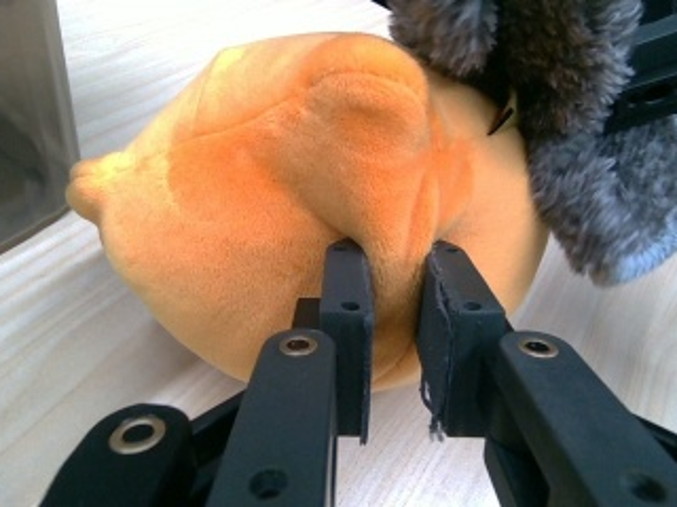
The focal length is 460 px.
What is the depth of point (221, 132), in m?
0.109
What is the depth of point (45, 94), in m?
0.159
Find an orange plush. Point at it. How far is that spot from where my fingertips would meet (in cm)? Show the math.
Where the fingertips would meet: pixel (392, 283), depth ≈ 11.4 cm
Orange plush: pixel (320, 144), depth ≈ 9.4 cm
Forward = object depth − fingertip depth = 9.4 − 11.4 = -2.0 cm
Right of the fingertips ≈ -1.6 cm
Down from the fingertips ≈ -3.0 cm
Total distance = √(forward² + right² + down²) = √((-2.0)² + (-1.6)² + (-3.0)²) = 3.9 cm
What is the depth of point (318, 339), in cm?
7.2
